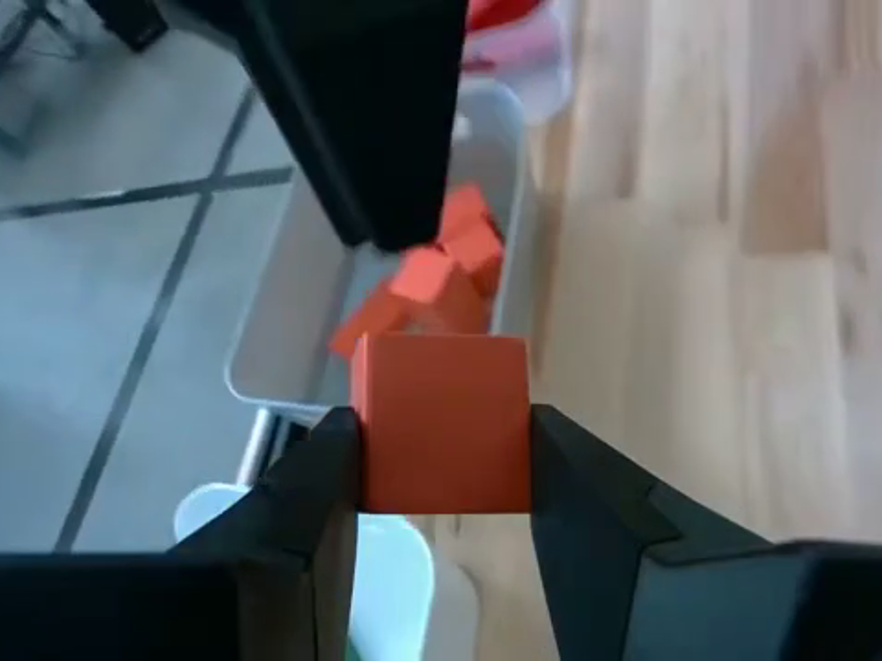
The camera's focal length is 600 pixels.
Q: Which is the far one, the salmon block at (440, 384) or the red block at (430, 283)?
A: The red block.
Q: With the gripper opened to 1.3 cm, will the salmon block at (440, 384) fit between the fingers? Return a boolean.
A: False
